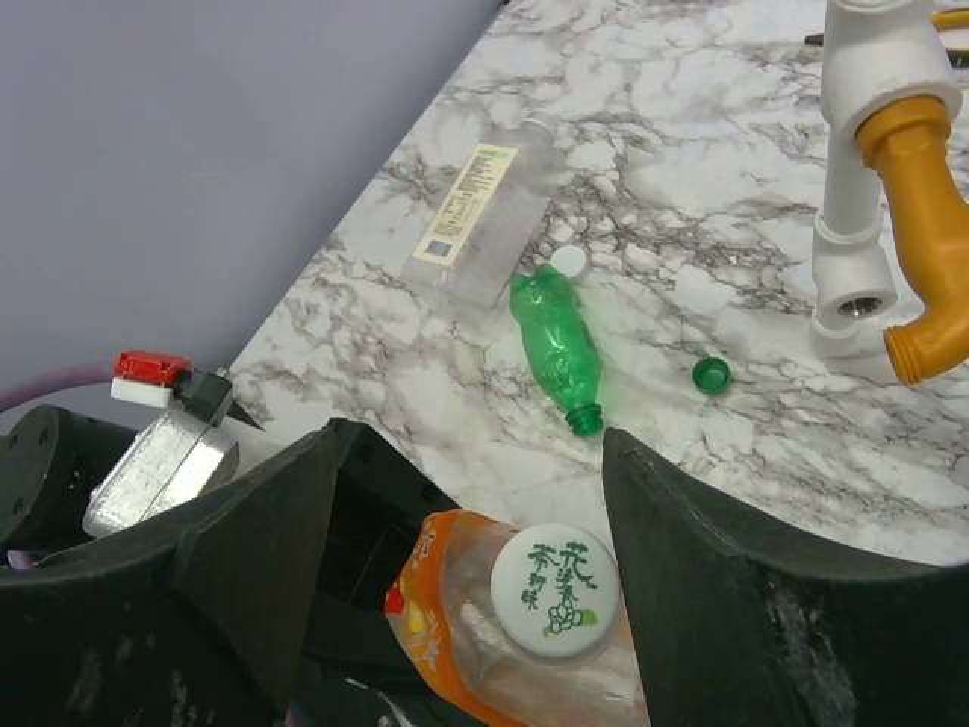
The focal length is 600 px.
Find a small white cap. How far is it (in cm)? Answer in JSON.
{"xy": [556, 591], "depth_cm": 12.9}
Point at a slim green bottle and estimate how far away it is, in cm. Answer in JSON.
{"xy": [560, 349], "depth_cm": 51.0}
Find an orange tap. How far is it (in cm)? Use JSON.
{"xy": [903, 137], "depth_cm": 20.3}
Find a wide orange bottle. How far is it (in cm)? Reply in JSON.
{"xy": [509, 620], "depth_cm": 12.8}
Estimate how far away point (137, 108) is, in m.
0.578
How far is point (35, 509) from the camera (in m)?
0.213
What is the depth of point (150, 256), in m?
0.648
